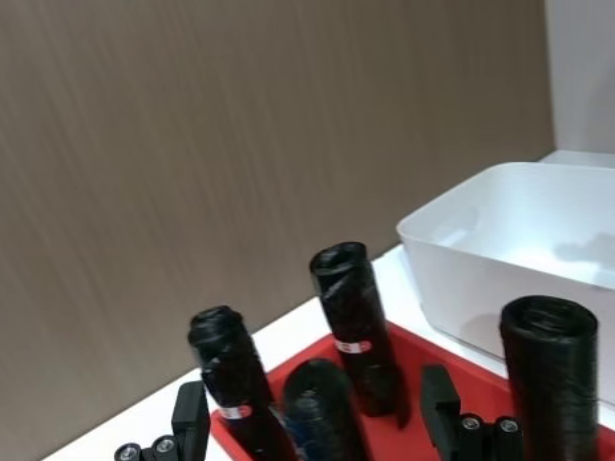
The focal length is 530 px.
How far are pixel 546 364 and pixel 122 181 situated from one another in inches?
16.02

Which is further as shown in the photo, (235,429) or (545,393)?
(235,429)

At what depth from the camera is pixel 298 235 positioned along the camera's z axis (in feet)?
2.111

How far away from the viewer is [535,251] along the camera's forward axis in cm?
61.3

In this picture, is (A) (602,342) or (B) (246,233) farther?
(B) (246,233)

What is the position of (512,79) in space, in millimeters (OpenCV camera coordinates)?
(314, -233, 805)

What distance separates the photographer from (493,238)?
61.2 cm

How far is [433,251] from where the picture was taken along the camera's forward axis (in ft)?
1.570

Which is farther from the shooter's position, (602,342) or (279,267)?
(279,267)

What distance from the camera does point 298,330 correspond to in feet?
2.041

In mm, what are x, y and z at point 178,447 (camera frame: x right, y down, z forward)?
(-40, 67, 161)

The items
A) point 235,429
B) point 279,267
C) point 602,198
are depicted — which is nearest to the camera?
point 235,429

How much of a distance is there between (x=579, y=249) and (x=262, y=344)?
369mm

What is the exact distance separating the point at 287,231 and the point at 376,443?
277mm

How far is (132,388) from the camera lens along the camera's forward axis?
55.9cm

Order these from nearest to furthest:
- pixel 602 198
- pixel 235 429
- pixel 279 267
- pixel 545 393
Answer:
pixel 545 393 → pixel 235 429 → pixel 602 198 → pixel 279 267

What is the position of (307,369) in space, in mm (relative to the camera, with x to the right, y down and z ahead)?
(0, 73, 275)

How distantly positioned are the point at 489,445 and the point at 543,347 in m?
0.115

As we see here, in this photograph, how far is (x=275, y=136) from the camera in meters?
0.598

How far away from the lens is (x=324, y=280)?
0.382m

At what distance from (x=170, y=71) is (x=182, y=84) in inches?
0.69

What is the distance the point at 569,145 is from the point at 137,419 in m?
0.774

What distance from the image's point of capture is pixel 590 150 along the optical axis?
2.778ft
